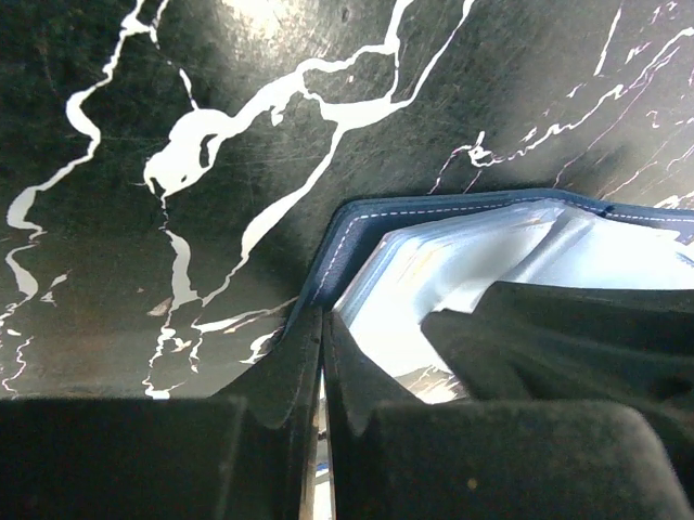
How much further away from here is the spot at pixel [427, 128] than the spot at pixel [67, 124], in centimetres? Use a full sentence. Along the optical axis, the spot at pixel [427, 128] is offset behind the spot at pixel [67, 124] by 3.7cm.
Give me the direct distance from the spot at pixel [8, 248] to the spot at pixel [93, 70]. Report lengths in centimetres. Use a full sentence. In the real scene, the spot at pixel [8, 248] and the spot at pixel [93, 70] are separated by 4.0cm, point to point.
I need to know which is nearer the camera, the spot at pixel [335, 306] or the spot at pixel [8, 248]. Use a full sentence. In this photo, of the spot at pixel [335, 306] and the spot at pixel [8, 248], the one closer to the camera is the spot at pixel [8, 248].
does the spot at pixel [93, 70] sit closer to the lens than the spot at pixel [402, 273] does yep
Estimate depth: the spot at pixel [589, 166]. Report lengths in centimetres. Use a full sentence. The depth at the spot at pixel [589, 166] is 15.5cm.
Determine the distance from the spot at pixel [402, 273] to the spot at pixel [427, 128]. Report lengths in centimetres. Use a full sentence. From the spot at pixel [402, 273] to the spot at pixel [427, 128] it is 4.7cm.
Estimate the real-world distance between the spot at pixel [589, 166] and the spot at pixel [67, 124]. Report lengths in centimetres. Use a full sentence. Measured point to point, the spot at pixel [589, 166] and the spot at pixel [67, 124] are 14.8cm apart.
